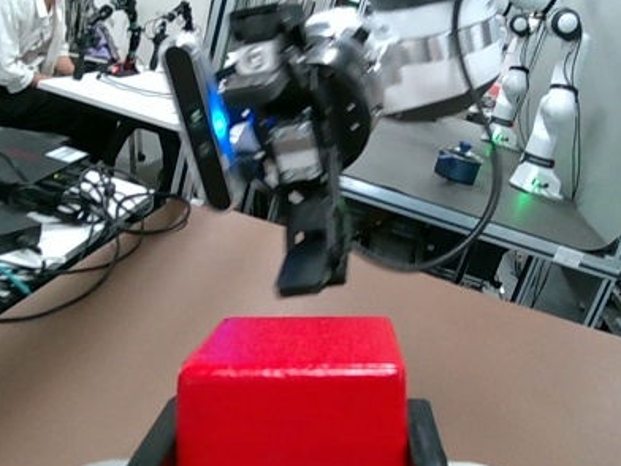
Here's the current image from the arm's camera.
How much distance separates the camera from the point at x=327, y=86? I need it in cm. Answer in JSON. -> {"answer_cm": 40.4}
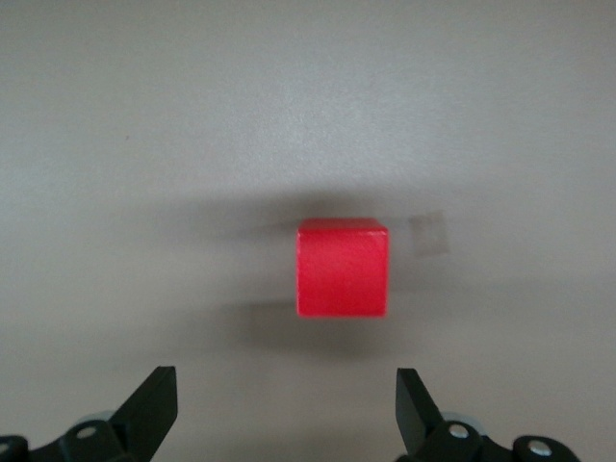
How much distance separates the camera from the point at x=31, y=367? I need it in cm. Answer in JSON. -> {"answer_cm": 26.0}
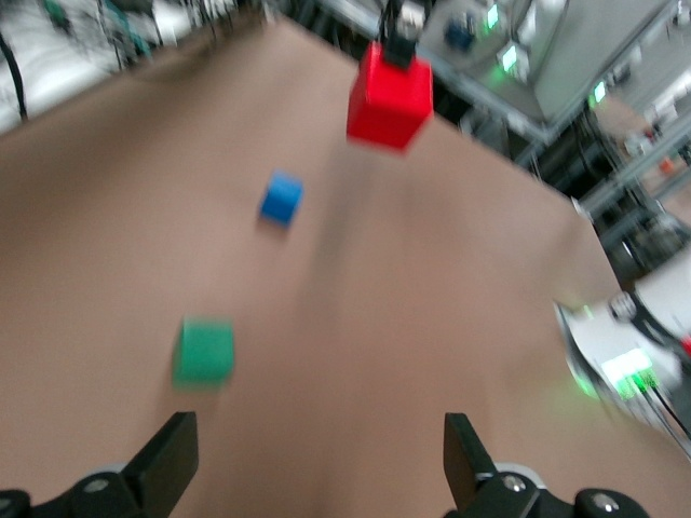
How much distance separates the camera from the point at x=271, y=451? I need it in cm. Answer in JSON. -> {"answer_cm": 42.3}
